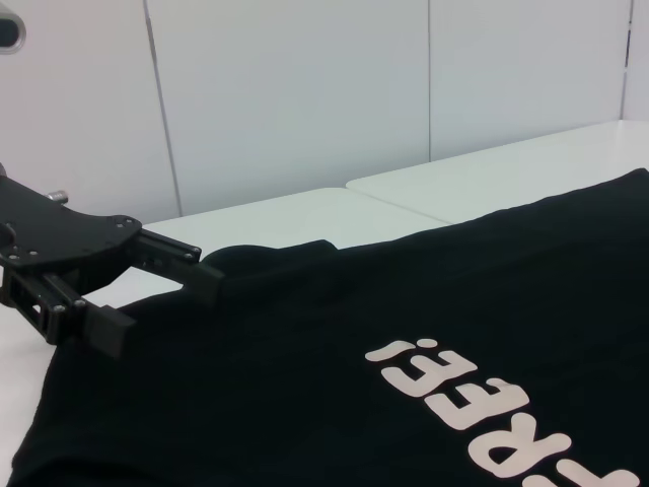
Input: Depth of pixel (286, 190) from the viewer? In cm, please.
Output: That's 88.9cm.
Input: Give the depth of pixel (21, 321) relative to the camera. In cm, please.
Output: 51.0cm or so.
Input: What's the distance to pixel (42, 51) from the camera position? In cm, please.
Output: Estimated at 70.8cm.
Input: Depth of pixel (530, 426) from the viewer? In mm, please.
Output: 327mm.
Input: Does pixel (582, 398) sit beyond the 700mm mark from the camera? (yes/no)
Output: no
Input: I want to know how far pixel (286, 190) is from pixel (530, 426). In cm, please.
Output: Around 61.4cm.
